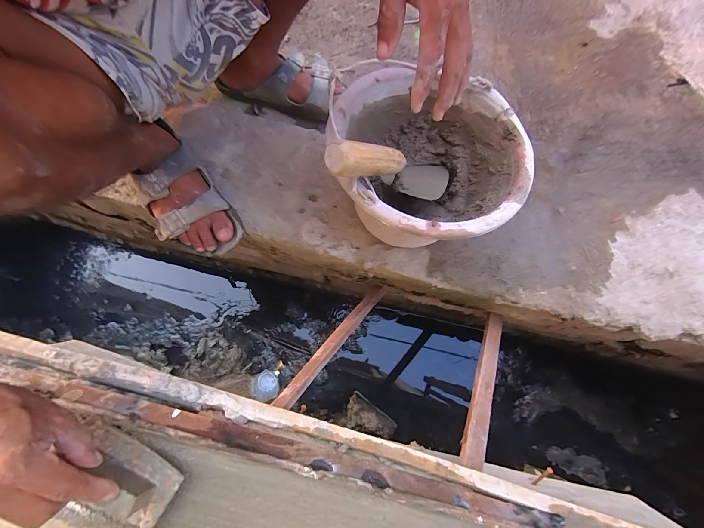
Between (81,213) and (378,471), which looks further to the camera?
(81,213)

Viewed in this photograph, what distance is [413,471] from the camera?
1.161 feet

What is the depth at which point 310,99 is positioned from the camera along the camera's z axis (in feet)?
1.797

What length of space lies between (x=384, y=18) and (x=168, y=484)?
0.476 m

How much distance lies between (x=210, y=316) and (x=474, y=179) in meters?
0.709

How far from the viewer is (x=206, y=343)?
78.3 centimetres

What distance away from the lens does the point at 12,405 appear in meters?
0.244

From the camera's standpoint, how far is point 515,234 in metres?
0.510

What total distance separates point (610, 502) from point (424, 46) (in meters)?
0.671

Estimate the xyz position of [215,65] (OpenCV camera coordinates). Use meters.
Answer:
(-0.192, -0.279, 0.426)

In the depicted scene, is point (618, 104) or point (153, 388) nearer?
point (153, 388)

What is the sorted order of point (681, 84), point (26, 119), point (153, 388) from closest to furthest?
1. point (26, 119)
2. point (153, 388)
3. point (681, 84)

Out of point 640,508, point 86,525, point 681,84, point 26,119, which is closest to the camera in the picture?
point 26,119

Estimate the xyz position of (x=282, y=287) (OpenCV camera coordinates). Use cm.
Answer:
(-18.7, 6.5, 82.2)

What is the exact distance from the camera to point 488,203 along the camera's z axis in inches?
15.16

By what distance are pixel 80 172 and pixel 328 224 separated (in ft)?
1.014

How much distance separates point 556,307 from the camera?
470 millimetres

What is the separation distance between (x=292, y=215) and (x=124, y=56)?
26.8cm

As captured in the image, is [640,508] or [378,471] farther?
[640,508]

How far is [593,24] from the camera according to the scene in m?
0.625

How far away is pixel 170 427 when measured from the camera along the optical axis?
338 mm

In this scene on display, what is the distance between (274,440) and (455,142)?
0.477 m

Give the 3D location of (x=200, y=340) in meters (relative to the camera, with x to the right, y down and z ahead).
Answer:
(-0.392, 0.198, 0.785)
